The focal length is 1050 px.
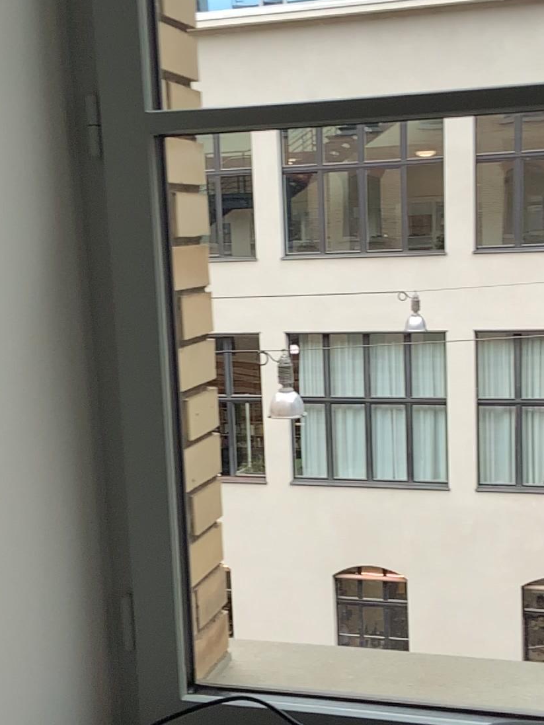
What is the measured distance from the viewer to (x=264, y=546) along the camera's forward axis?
269 cm

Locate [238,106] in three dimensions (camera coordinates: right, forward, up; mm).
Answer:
(-36, 1161, 281)

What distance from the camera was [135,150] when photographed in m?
1.22

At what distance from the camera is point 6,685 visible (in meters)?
1.11

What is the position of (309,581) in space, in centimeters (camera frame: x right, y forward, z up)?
(9, 246, -51)

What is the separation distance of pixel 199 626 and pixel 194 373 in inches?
14.7

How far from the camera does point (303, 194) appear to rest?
434 centimetres

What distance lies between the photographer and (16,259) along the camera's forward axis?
1138mm

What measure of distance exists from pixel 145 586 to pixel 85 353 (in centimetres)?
29

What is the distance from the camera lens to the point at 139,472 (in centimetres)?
127

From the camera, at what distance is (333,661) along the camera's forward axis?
1507 mm

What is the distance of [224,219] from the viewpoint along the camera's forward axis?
3776mm

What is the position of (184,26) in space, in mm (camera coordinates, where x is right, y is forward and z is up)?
(-121, 1474, 466)

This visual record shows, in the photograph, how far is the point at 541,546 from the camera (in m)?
2.59
